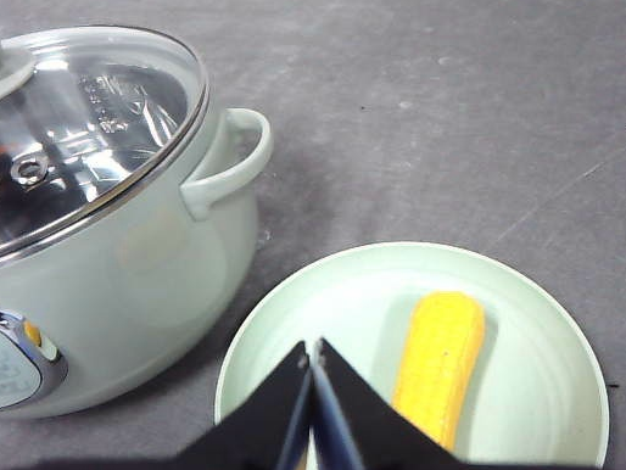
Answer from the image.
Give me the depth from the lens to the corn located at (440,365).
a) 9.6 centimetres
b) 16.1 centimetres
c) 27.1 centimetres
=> c
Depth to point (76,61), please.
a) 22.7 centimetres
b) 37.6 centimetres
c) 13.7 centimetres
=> b
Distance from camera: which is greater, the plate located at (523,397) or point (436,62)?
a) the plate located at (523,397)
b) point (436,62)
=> b
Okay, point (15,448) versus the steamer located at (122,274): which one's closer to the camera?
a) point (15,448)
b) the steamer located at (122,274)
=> b
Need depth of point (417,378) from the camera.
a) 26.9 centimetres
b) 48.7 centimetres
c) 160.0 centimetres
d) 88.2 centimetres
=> a
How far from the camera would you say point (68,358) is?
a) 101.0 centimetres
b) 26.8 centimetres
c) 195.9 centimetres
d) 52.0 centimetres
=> b
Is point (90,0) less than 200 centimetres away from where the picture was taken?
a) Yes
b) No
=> a
